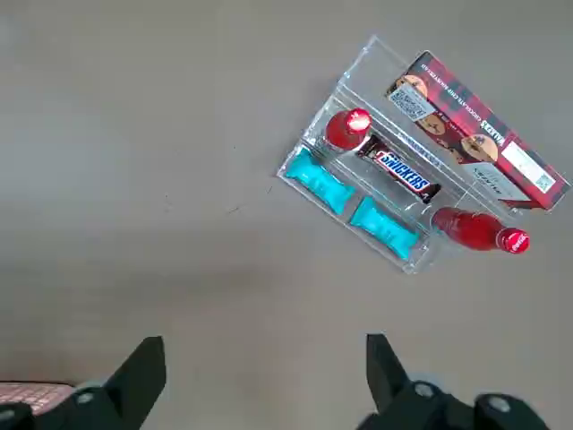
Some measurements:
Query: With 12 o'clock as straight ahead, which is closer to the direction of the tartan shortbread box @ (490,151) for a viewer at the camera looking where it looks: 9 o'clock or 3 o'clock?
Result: 3 o'clock
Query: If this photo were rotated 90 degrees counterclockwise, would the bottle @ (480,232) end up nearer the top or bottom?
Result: top
